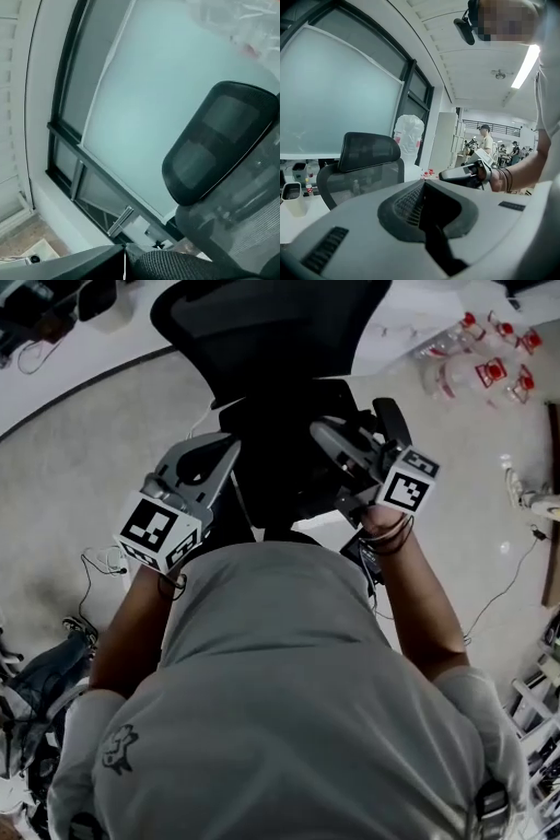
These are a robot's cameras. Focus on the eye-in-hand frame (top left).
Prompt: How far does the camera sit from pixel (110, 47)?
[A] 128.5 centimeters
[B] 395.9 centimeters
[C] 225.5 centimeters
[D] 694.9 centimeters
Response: A

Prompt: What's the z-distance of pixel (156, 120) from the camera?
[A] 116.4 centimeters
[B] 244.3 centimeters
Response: A

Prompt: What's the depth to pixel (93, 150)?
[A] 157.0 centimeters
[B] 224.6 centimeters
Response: A

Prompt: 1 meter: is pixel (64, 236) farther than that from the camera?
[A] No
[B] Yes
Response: B

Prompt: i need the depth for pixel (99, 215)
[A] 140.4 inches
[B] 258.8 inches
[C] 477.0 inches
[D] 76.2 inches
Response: D

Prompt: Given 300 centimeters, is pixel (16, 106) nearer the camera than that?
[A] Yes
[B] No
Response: A

